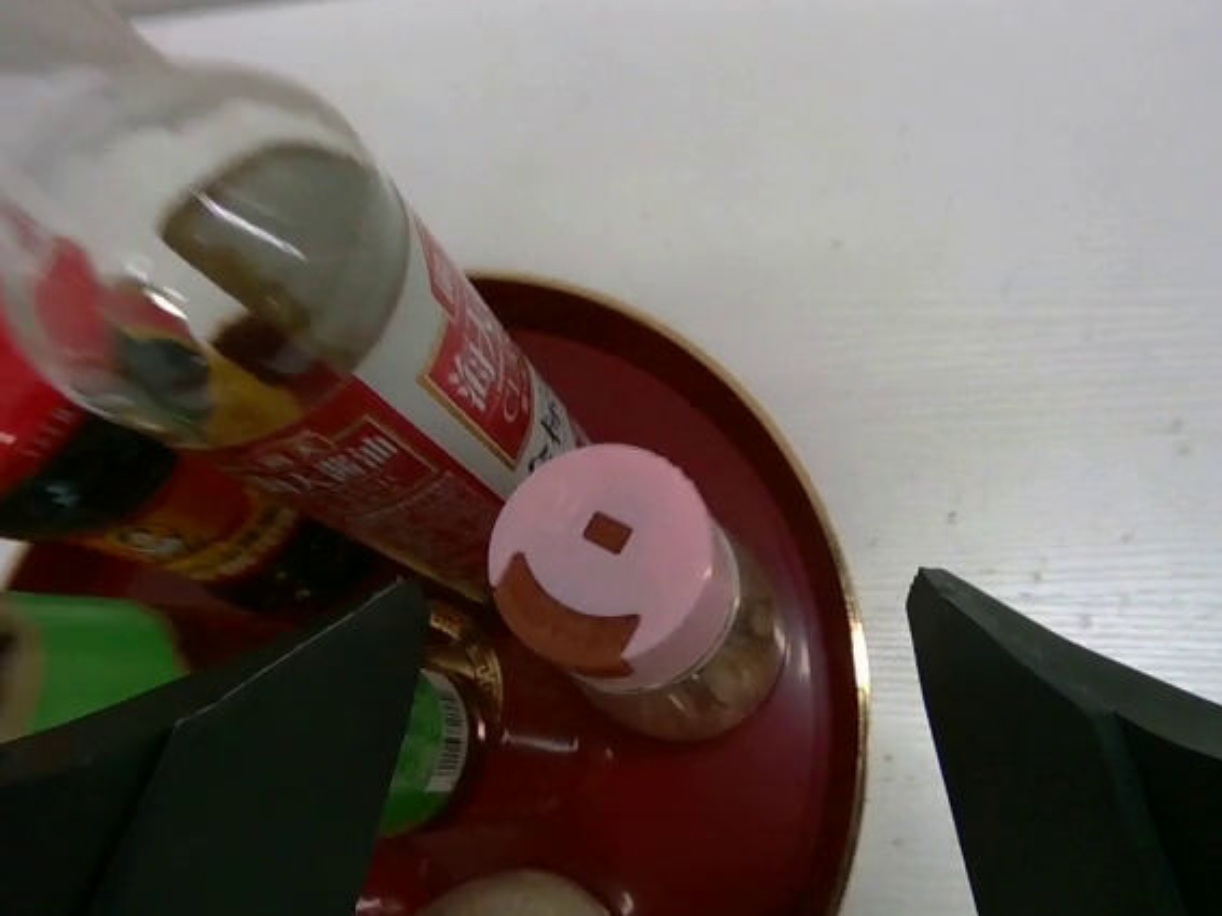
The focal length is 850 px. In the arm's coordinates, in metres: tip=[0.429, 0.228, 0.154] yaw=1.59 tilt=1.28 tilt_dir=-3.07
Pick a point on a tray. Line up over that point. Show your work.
Tray: at (716, 848)
Going straight down, the gripper lands at: (690, 624)
Error right in the picture ≈ -0.012 m (as if seen from straight overhead; perspective puts the point's pixel right of the landing spot)
Error up in the picture ≈ -0.042 m
Picture right, in the arm's axes = (cos(yaw), sin(yaw)) = (cos(1.59), sin(1.59)) = (-0.019, 1.000)
Picture up, in the arm's axes = (-sin(yaw), cos(yaw)) = (-1.000, -0.019)
Move = error right × picture right + error up × picture up = -0.012 × (-0.019, 1.000) + (-0.042) × (-1.000, -0.019) = (0.042, -0.011) m
Goal = tip + move = (0.429, 0.228) + (0.042, -0.011) = (0.471, 0.217) m
Length of the move = √(0.042² + (-0.011)²) = 0.043 m
Lined up already (within 0.02 m)? 0.043 ≥ 0.02, so no
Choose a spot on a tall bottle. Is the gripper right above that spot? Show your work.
Tall bottle: at (270, 315)
Going straight down, the gripper lands at: (690, 624)
Error right in the picture ≈ -0.050 m
Error up in the picture ≈ 0.033 m
Picture right, in the arm's axes = (cos(yaw), sin(yaw)) = (cos(1.59), sin(1.59)) = (-0.019, 1.000)
Picture up, in the arm's axes = (-sin(yaw), cos(yaw)) = (-1.000, -0.019)
Move = error right × picture right + error up × picture up = -0.050 × (-0.019, 1.000) + 0.033 × (-1.000, -0.019) = (-0.032, -0.051) m
Goal = tip + move = (0.429, 0.228) + (-0.032, -0.051) = (0.397, 0.177) m
Length of the move = √((-0.032)² + (-0.051)²) = 0.060 m
Lined up (within 0.02 m)? 0.060 ≥ 0.02, so no
